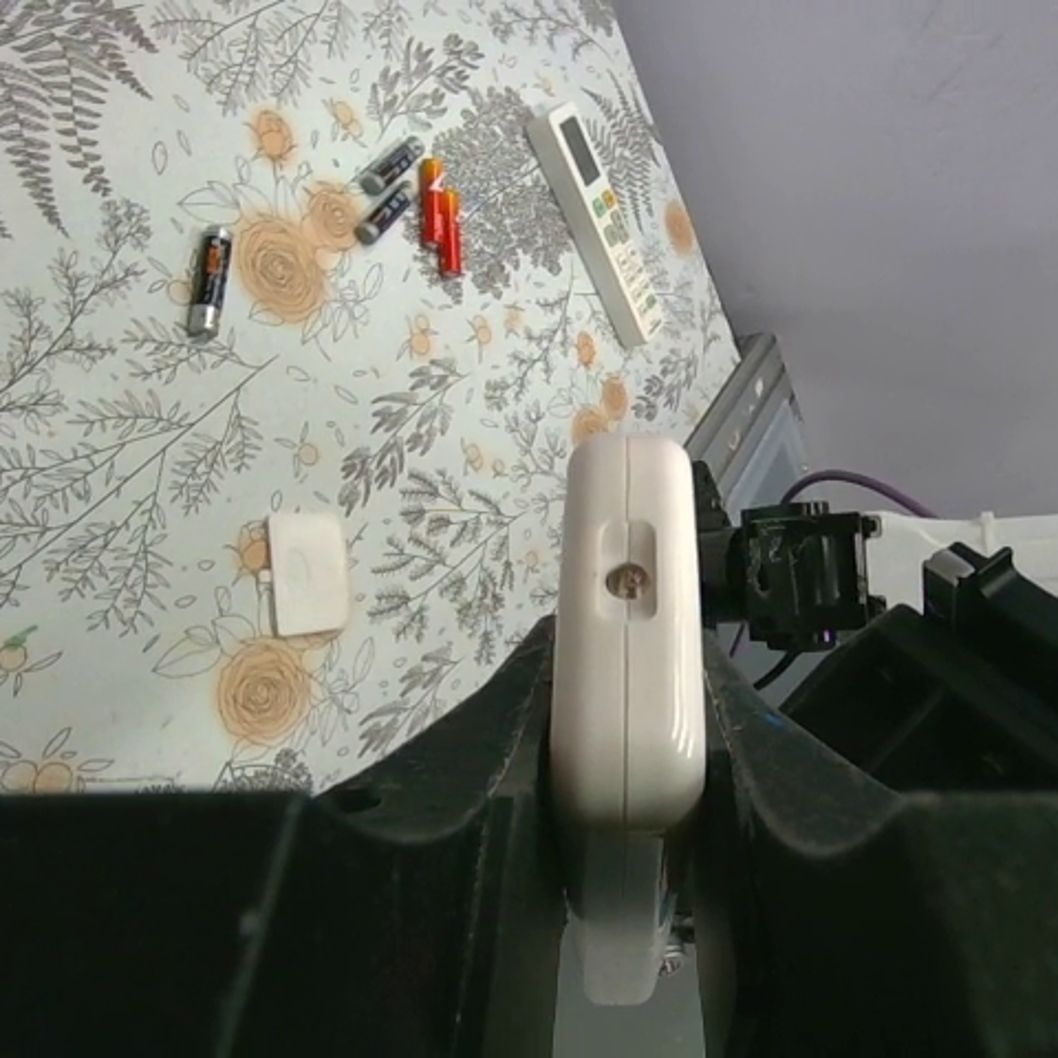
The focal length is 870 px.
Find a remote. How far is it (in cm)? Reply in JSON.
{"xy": [569, 164], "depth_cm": 50.2}
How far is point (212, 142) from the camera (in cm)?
33.2
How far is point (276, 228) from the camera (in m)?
0.35
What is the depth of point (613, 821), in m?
0.09
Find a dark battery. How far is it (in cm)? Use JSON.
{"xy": [393, 208], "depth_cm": 39.9}
